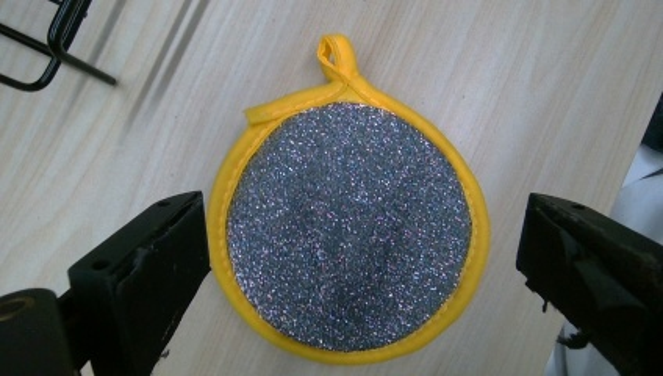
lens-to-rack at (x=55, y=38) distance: 123 mm.
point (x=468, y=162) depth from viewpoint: 173 mm.
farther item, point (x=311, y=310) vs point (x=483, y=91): Point (x=483, y=91).
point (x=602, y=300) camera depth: 68 mm.
